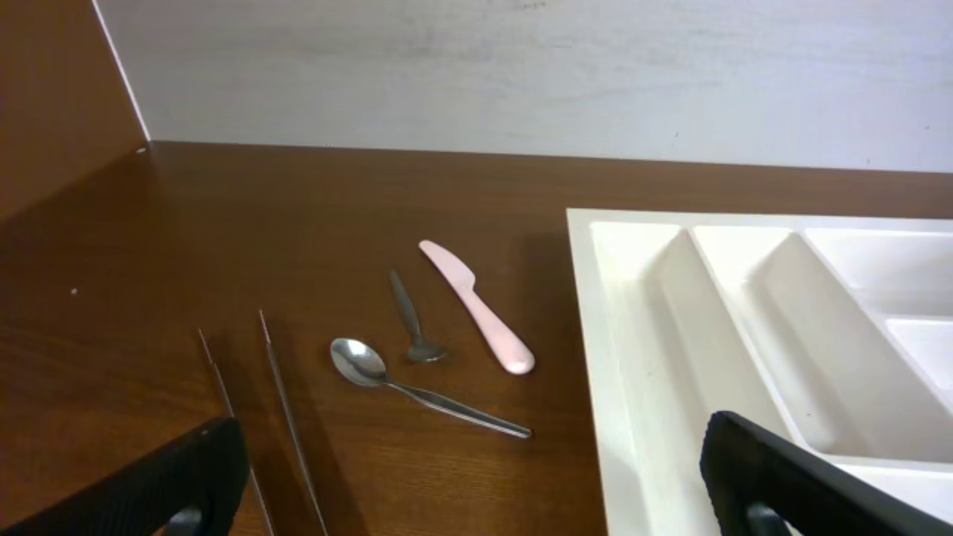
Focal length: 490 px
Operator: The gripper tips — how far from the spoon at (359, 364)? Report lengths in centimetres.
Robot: approx. 24.8 centimetres
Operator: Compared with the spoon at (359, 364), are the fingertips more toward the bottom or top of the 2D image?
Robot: bottom
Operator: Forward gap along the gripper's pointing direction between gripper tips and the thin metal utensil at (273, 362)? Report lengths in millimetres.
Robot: approx. 197 millimetres
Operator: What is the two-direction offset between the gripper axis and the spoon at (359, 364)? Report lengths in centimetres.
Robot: 8.0 centimetres left; 13.0 centimetres down
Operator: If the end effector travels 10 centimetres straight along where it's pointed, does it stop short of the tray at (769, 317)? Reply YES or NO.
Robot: YES
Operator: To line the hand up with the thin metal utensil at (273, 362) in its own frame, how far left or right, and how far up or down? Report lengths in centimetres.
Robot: 14.1 centimetres left; 13.1 centimetres down
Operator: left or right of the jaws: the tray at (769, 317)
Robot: right
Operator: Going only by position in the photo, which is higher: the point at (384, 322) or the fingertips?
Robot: the point at (384, 322)
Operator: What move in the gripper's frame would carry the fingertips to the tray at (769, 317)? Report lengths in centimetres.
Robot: 21.8 centimetres right; 11.9 centimetres down; 23.8 centimetres forward
